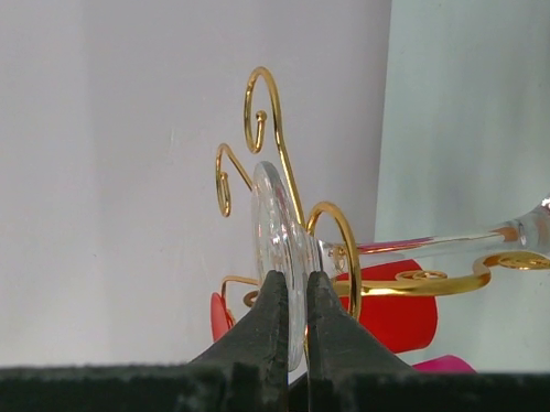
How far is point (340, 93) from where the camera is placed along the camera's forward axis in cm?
77.7

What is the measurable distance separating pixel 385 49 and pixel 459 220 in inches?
13.31

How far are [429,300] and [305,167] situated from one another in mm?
448

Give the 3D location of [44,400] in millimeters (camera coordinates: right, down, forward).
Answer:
(-16, 13, 33)

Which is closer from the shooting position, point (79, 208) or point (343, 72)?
point (79, 208)

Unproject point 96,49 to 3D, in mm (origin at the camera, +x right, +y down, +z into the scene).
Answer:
(-240, -212, 659)

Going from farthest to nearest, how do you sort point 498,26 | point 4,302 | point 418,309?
point 4,302
point 498,26
point 418,309

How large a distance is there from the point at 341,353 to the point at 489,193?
20.85 inches

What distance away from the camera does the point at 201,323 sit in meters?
0.792

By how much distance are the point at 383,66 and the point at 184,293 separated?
0.496 metres

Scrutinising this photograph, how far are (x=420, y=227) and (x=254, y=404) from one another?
2.211 feet

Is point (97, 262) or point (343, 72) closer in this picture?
point (97, 262)

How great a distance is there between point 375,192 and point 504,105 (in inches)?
13.28

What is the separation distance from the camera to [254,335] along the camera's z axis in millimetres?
90

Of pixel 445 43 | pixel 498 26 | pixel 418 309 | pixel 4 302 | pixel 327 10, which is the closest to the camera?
pixel 418 309

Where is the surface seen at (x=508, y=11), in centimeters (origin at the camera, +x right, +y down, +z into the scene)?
(25.8, -21.4, 51.1)

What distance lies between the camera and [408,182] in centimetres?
70.6

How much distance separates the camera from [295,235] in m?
0.164

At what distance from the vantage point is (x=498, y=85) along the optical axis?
528 mm

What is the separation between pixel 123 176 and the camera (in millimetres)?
706

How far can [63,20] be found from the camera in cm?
64.0

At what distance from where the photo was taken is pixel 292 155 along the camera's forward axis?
77.7 centimetres

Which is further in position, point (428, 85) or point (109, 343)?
point (109, 343)
